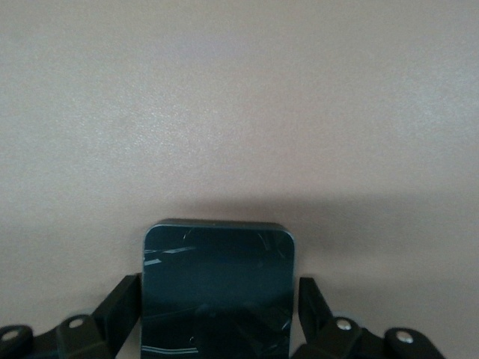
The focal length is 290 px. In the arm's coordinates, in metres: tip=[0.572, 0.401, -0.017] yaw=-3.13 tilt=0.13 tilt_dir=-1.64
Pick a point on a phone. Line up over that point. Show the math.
Phone: at (218, 289)
Spot straight below the gripper: (222, 286)
Gap right in the picture ≈ 0.000 m
Gap up in the picture ≈ 0.007 m
Picture right, in the arm's axes = (cos(yaw), sin(yaw)) = (cos(-3.13), sin(-3.13)) = (-1.000, -0.012)
Picture up, in the arm's axes = (-sin(yaw), cos(yaw)) = (0.012, -1.000)
Move = gap right * picture right + gap up * picture up = 0.000 * (-1.000, -0.012) + 0.007 * (0.012, -1.000) = (0.000, -0.007) m
Target = tip + move = (0.572, 0.401) + (0.000, -0.007) = (0.572, 0.394) m
Distance to move = sqrt(0.000^2 + (-0.007)^2) = 0.007 m
Lined up before moving (within 0.02 m)? 0.007 < 0.02, so yes
